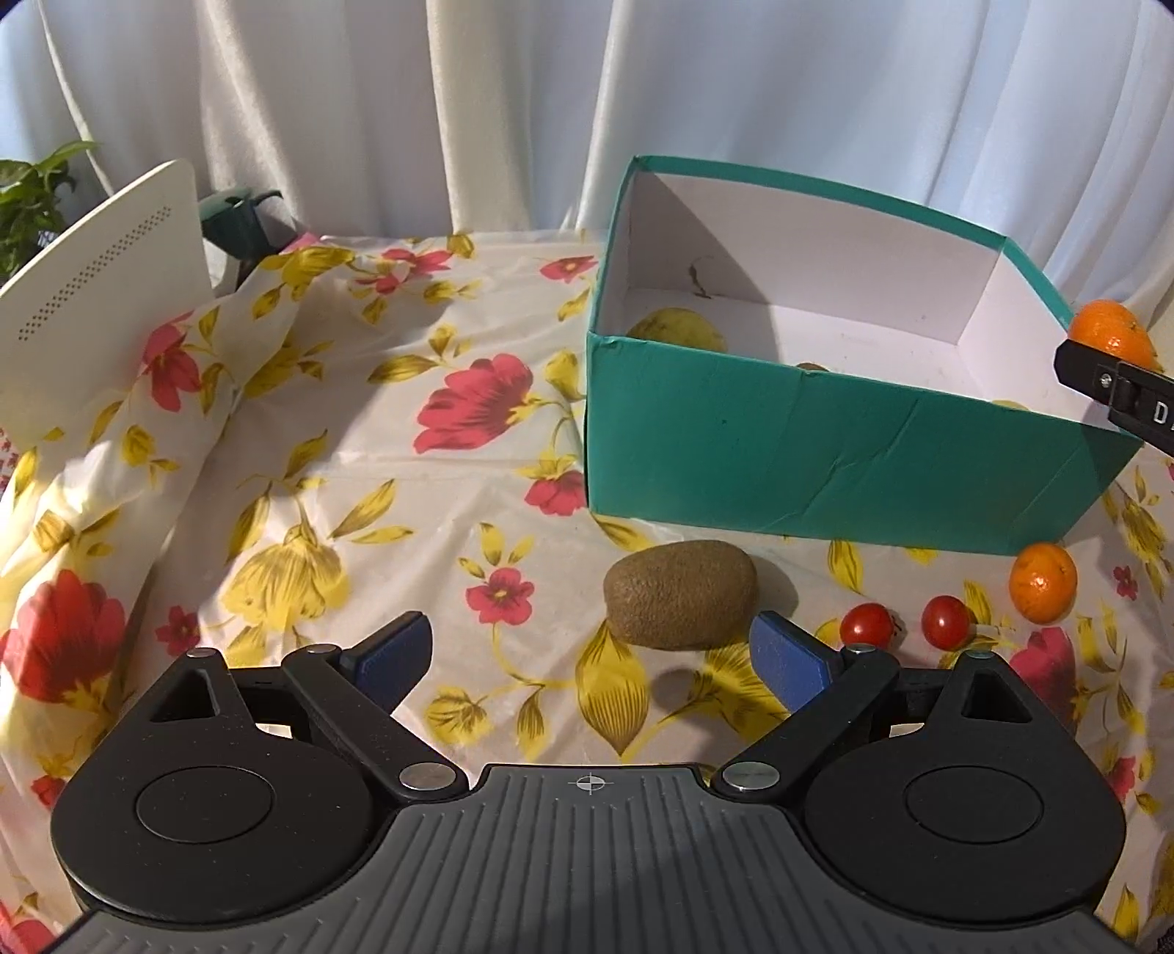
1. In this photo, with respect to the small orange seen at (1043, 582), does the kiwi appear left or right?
left
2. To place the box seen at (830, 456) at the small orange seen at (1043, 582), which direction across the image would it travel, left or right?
right
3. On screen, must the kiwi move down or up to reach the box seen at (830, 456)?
up
